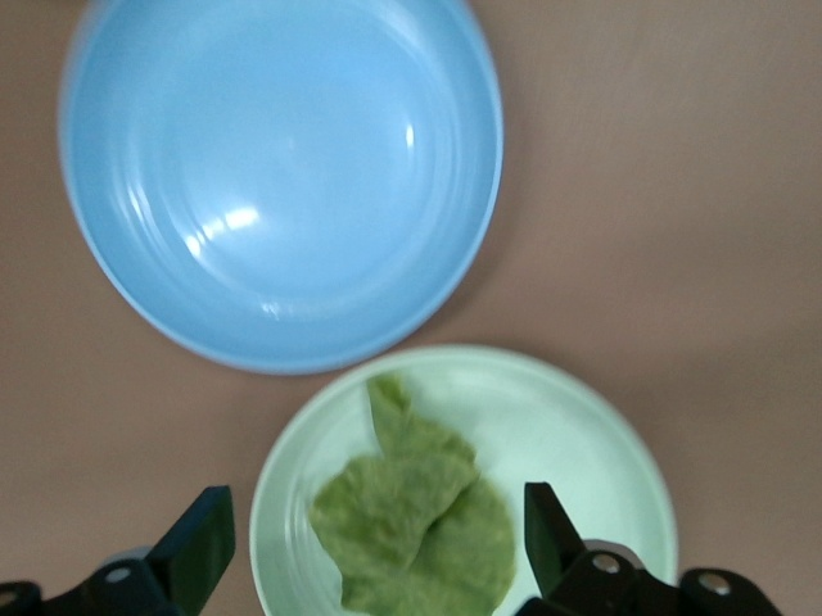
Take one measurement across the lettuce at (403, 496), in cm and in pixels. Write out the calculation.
Physical size ≈ 8.3 cm
Endpoints: (316, 496), (501, 496)
Size in pixels = 501 − 316 = 185 px
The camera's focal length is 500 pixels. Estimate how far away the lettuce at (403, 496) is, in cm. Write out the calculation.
Depth = focal length × physical size / size in pixels = 500 × 8.3 / 185 = 22.4 cm
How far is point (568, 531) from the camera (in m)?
0.12
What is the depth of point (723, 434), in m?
0.22
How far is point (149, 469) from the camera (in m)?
0.26
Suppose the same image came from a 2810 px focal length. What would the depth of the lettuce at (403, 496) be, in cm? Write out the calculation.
Depth = focal length × physical size / size in pixels = 2810 × 8.3 / 185 = 126.1 cm
